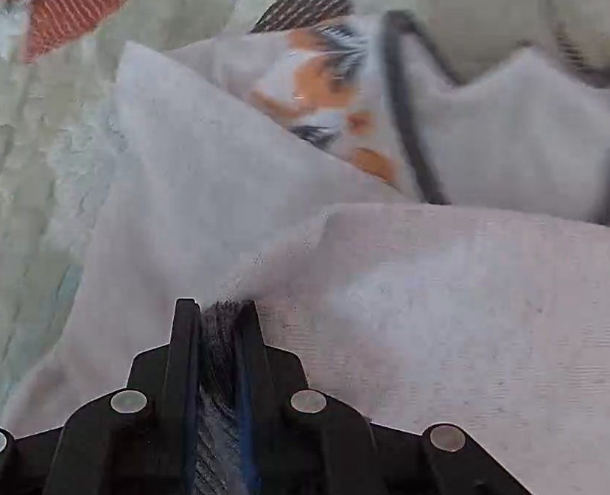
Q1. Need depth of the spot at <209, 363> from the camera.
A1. Approximately 4.4 inches

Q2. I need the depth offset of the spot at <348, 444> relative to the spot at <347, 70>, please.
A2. Approximately -4.8 inches

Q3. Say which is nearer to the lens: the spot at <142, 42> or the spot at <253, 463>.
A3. The spot at <253, 463>

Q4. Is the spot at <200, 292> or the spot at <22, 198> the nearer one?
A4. The spot at <200, 292>

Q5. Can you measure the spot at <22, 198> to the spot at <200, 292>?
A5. Approximately 4.9 inches

